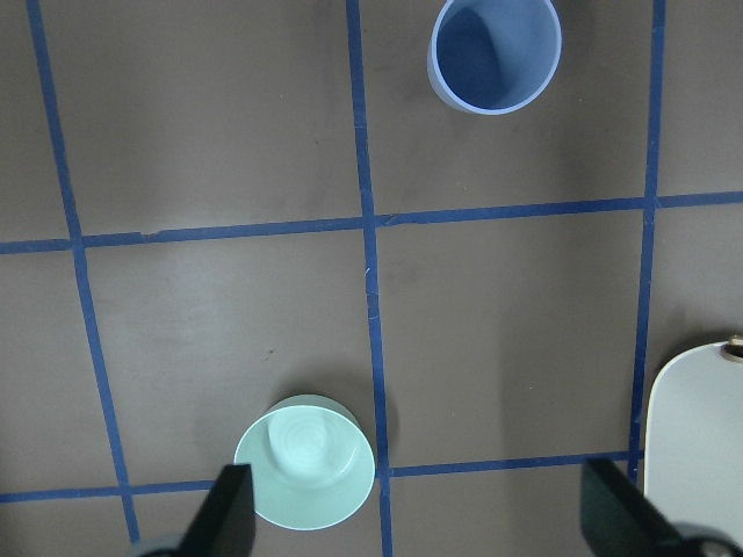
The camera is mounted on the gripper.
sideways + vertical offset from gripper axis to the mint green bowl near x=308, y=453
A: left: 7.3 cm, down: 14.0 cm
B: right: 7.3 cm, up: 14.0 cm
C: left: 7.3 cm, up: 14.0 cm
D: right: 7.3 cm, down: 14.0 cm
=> A
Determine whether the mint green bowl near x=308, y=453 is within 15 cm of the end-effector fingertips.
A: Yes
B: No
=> B
